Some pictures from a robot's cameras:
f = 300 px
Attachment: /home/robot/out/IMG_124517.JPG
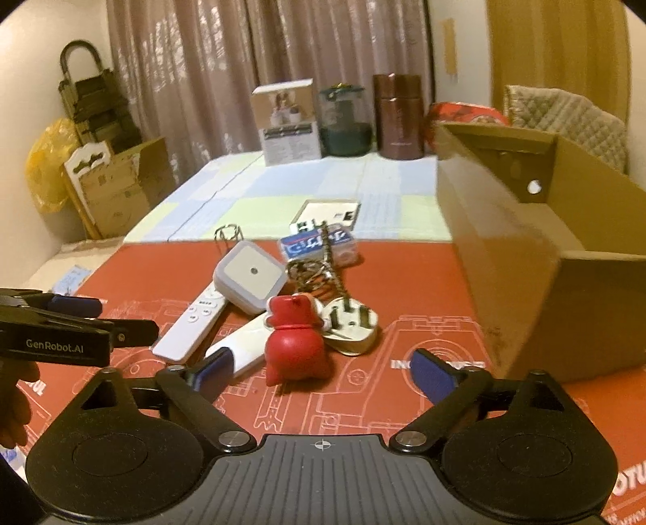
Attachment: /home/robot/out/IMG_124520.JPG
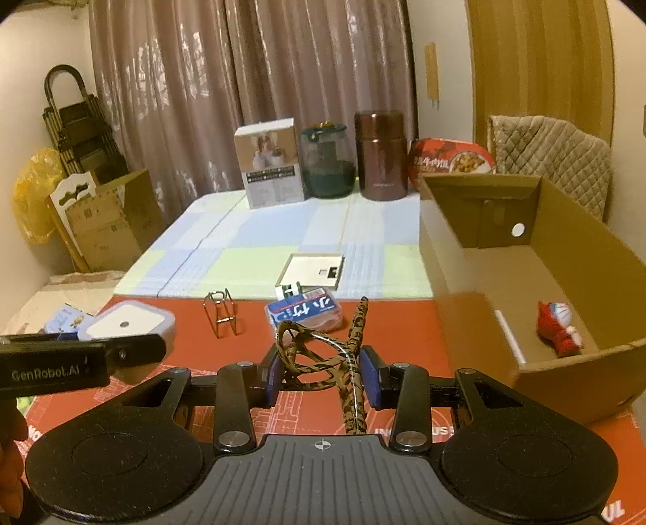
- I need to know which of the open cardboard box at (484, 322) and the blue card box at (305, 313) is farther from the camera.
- the blue card box
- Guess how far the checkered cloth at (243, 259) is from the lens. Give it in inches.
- 20.1 inches
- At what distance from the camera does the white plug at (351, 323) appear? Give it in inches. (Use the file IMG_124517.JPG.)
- 9.9 inches
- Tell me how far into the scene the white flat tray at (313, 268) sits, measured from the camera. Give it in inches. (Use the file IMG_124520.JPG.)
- 18.2 inches
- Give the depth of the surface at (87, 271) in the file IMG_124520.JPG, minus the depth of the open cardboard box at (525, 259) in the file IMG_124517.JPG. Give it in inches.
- 39.0 inches
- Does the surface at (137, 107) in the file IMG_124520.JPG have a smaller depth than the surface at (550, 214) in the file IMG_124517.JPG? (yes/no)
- no
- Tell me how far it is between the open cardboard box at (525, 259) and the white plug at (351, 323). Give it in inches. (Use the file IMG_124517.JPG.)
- 5.8 inches
